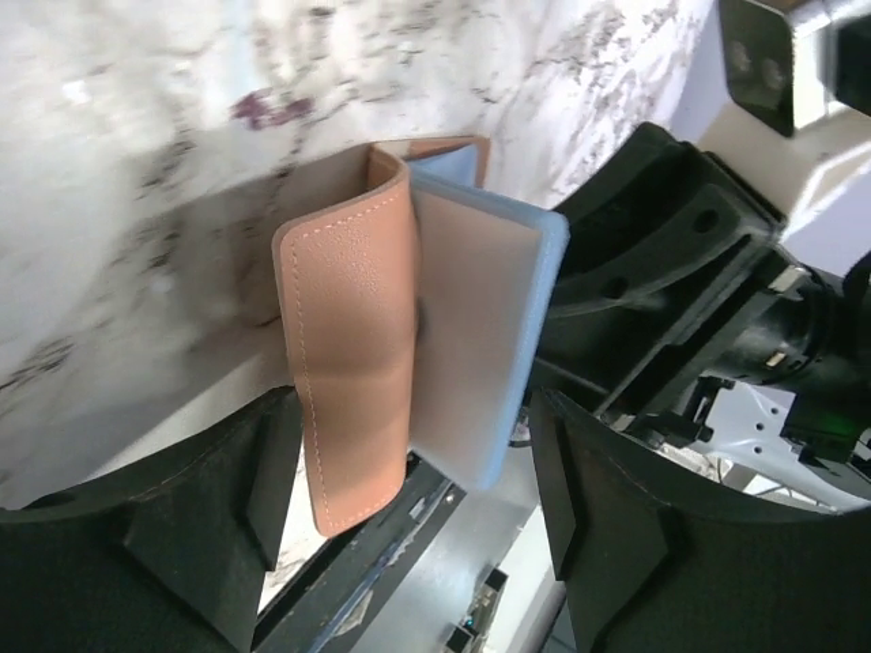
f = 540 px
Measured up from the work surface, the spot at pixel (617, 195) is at 0.07 m.
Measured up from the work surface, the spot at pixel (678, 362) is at 0.11 m.
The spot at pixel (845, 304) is 0.16 m above the work surface.
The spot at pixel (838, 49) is 0.11 m above the work surface.
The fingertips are 0.05 m off the work surface.
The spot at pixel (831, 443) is 0.18 m above the work surface.
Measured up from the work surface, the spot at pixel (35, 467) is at 0.00 m.
